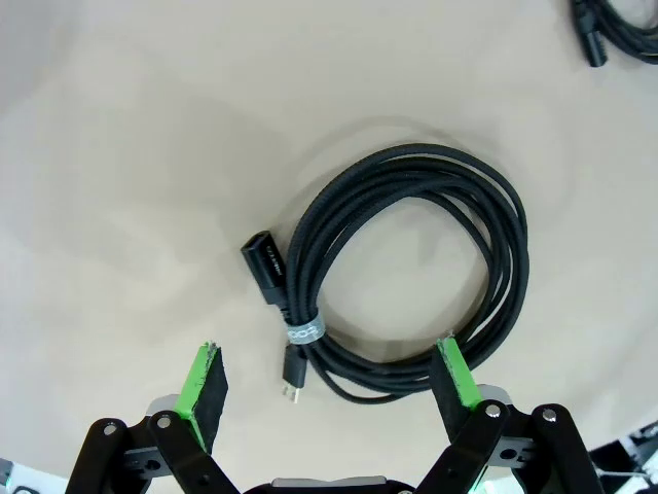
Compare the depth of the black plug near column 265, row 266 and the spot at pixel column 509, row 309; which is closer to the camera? The black plug near column 265, row 266
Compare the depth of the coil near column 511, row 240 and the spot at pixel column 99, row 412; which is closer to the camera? The coil near column 511, row 240
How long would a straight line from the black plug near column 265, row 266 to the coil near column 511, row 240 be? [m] 0.122 m
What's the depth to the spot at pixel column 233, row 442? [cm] 22.7 cm
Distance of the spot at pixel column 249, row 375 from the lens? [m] 0.202 m
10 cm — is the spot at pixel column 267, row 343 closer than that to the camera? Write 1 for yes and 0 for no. 0
